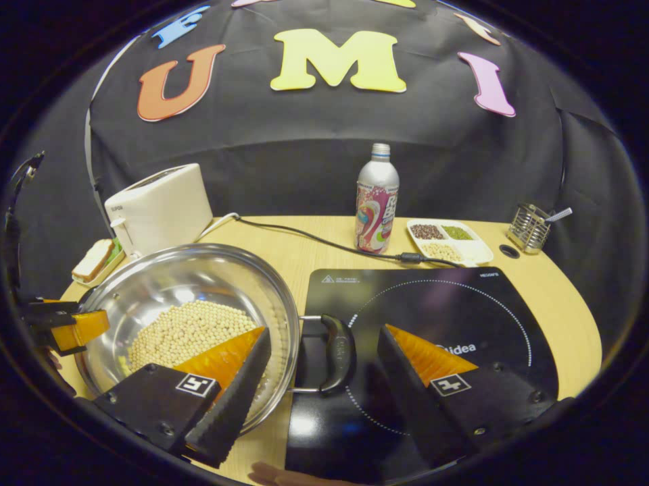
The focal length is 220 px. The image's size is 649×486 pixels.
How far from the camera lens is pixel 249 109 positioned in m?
0.446

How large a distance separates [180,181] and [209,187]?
0.734 ft

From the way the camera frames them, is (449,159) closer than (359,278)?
No

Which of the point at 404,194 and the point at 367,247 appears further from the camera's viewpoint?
the point at 404,194

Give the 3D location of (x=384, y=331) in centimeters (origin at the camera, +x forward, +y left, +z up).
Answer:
(13.9, -4.3, -7.2)

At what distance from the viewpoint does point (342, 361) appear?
13.0cm

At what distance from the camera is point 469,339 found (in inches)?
6.30

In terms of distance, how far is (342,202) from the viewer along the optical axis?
1.977 ft

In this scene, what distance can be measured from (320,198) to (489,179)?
1.809 feet

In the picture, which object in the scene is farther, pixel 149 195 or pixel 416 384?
pixel 149 195

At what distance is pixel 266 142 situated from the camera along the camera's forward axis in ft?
1.640

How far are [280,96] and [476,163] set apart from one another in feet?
1.974

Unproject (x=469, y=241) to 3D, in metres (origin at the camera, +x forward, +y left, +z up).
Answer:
(0.383, -0.304, 0.006)

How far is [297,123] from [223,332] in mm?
542

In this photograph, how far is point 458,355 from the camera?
0.147 metres

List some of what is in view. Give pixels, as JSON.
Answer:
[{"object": "black glass induction cooktop", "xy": [462, 303]}]

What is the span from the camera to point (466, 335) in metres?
0.166

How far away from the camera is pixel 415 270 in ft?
0.850
